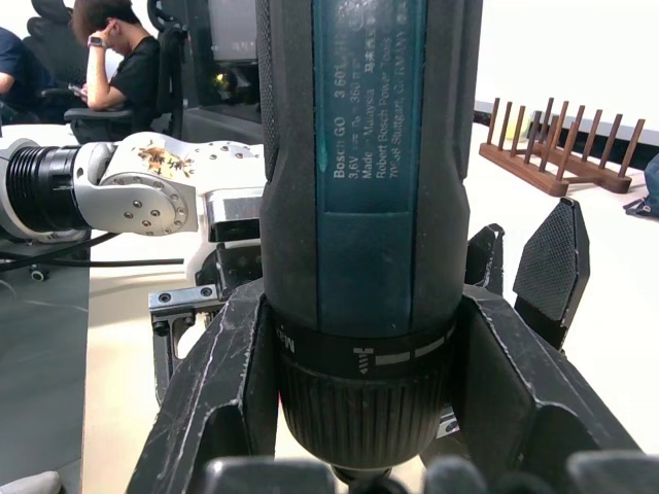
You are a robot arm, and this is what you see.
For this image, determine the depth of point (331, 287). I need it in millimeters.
65mm.

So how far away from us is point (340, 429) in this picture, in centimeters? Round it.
8cm.

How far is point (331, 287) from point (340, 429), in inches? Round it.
1in.

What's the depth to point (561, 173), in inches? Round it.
22in.

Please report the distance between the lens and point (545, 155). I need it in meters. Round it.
0.58m.

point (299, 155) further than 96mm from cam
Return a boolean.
False

